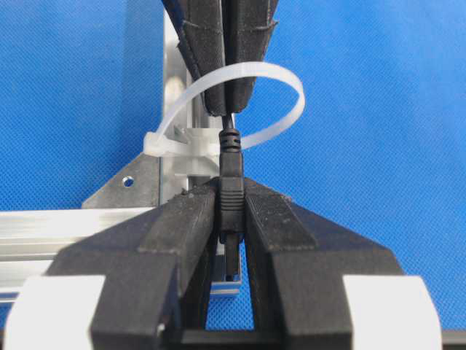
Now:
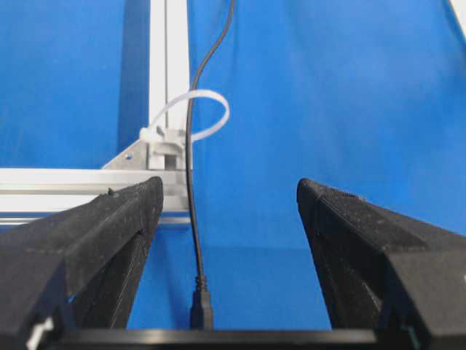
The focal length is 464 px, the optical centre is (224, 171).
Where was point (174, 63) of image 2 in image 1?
hidden
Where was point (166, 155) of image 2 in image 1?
[192, 177]
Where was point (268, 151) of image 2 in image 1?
[362, 153]
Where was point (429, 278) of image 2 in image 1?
on the gripper
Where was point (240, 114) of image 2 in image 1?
[313, 92]
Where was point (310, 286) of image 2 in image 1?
out of view
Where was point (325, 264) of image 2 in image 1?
on the gripper
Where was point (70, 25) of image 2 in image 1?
out of view
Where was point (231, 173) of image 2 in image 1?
[302, 196]
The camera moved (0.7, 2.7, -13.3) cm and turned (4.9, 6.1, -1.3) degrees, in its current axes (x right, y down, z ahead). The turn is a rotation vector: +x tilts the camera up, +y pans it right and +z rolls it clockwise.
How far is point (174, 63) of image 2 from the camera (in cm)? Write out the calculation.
Match in image 1: hidden, so can't triangulate
Depth ≈ 35.3 cm
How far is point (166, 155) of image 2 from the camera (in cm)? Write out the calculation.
Match in image 1: (192, 177)
Lens distortion: small
Corrected for the turn = (192, 177) rotated by (-4.9, -6.1, 1.3) degrees = (141, 216)
Disparity in y = 216 - 155 = 61 px
Pixels from centre = 216 - 171 = 45 px
Depth = (focal length × move down - pixels from centre × move ahead) / disparity = (464 × 2.7 - 45 × (-13.3)) / 61 = (1252.8 - (-598.5)) / 61 = 1851.3 / 61 = 30.3 cm
